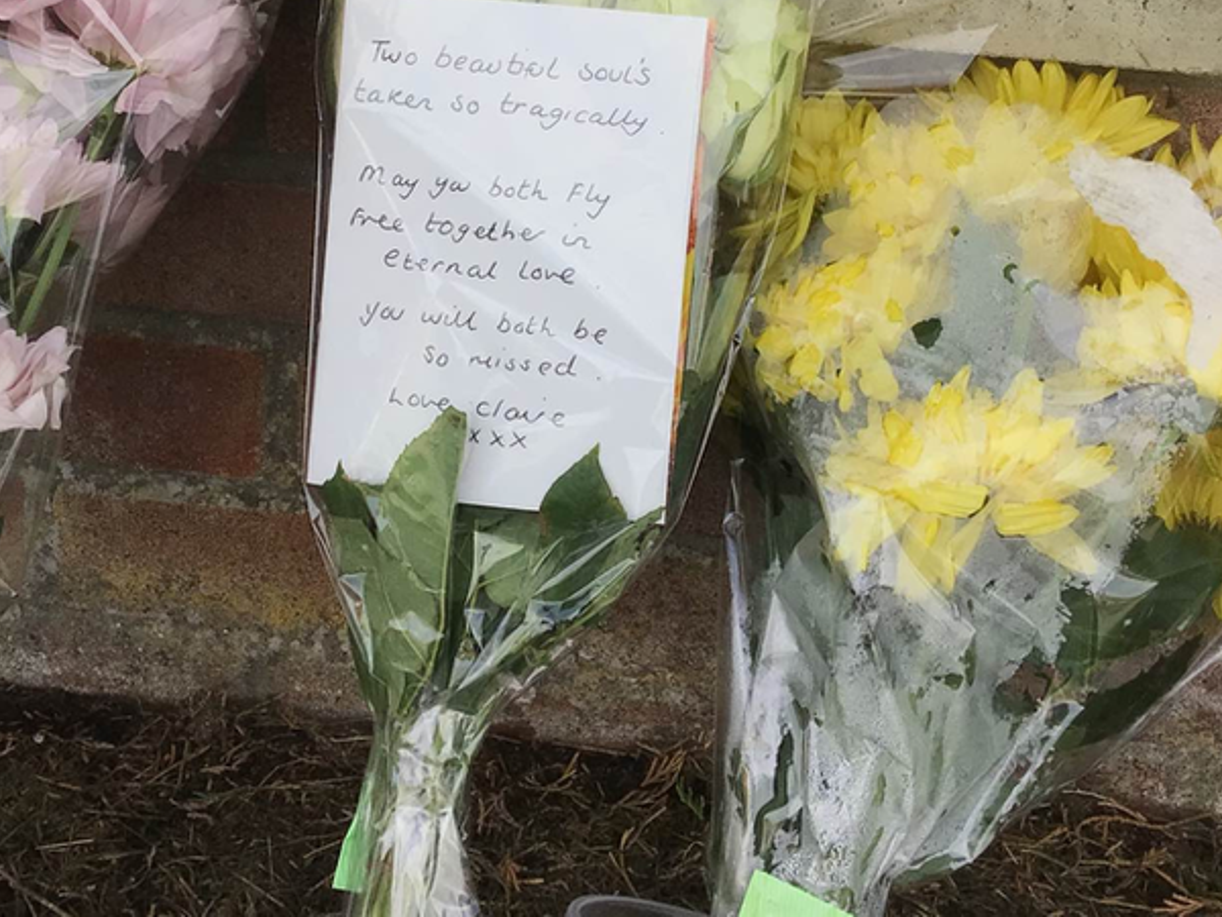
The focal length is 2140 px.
> narrower than 20 centimetres, the white handwritten note card at <508, 241>?
Yes.
> What depth does the camera see the single brick at <194, 561> at?
89.9 centimetres.
> What's the depth to the white handwritten note card at <508, 241>?
66.2 centimetres.
